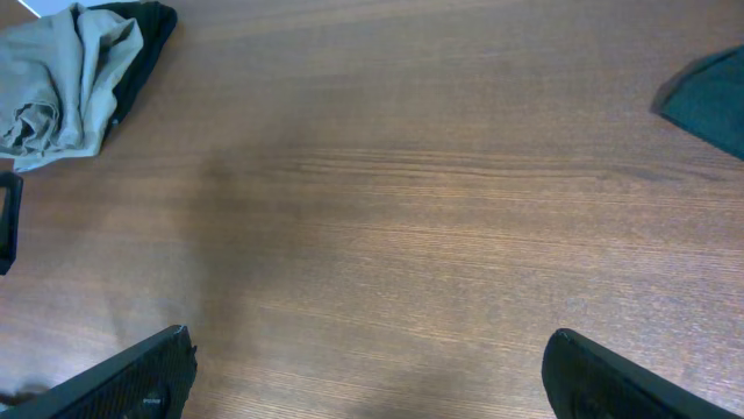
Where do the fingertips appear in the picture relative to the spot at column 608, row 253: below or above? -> Below.
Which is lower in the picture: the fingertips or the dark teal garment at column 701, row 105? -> The fingertips.
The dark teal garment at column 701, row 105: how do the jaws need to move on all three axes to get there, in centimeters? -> 32.5 cm right; 1.1 cm up; 30.7 cm forward.
